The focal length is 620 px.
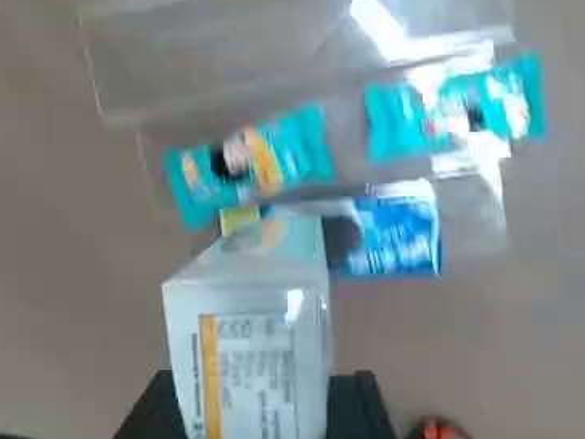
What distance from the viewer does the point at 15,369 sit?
66.2cm

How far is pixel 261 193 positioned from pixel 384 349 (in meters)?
0.229

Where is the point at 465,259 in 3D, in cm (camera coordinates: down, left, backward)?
(3.7, -16.0, -57.3)

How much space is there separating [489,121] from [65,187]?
1.342 feet

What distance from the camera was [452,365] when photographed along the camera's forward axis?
59.3cm

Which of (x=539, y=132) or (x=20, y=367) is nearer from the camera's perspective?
(x=539, y=132)

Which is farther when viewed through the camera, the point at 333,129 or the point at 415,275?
the point at 415,275

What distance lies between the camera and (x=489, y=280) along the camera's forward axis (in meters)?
0.573

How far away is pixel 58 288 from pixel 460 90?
0.442 metres

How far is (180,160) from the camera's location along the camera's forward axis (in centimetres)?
46.6

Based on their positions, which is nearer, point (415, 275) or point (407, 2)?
point (407, 2)

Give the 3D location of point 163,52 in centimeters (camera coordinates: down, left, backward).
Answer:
(-11.7, 9.0, -43.4)

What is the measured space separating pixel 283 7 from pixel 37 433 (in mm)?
524

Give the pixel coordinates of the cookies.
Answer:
[254, 373]

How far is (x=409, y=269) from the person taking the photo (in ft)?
1.629

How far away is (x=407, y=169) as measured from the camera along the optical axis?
0.514 m

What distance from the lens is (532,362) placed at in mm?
581

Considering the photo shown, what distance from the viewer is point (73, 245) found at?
0.626m
